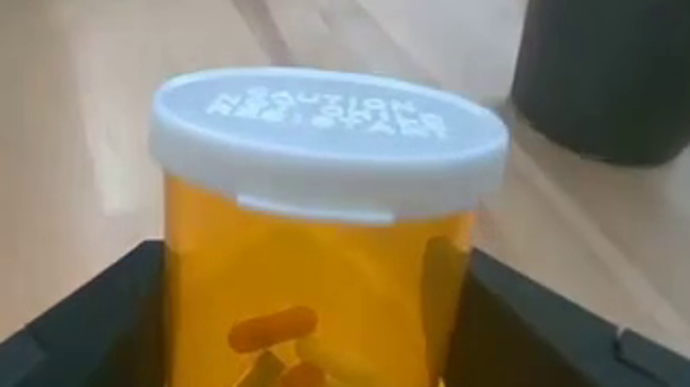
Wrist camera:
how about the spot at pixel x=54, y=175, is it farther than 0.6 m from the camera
no
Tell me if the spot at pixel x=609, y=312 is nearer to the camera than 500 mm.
yes
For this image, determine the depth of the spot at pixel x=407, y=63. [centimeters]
37.6 cm
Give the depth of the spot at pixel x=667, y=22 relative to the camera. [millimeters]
283 mm
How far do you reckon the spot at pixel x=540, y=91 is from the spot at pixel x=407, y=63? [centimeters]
7.2 cm
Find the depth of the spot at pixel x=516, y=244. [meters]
0.278 m
